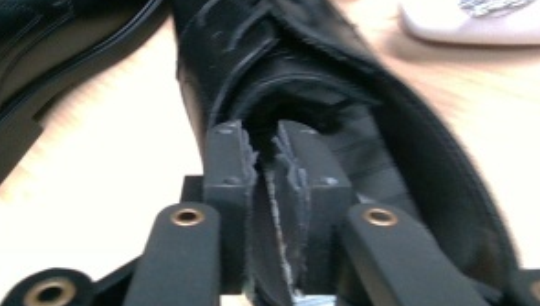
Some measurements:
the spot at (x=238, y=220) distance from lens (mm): 79
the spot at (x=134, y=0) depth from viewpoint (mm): 253
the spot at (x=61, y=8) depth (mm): 216
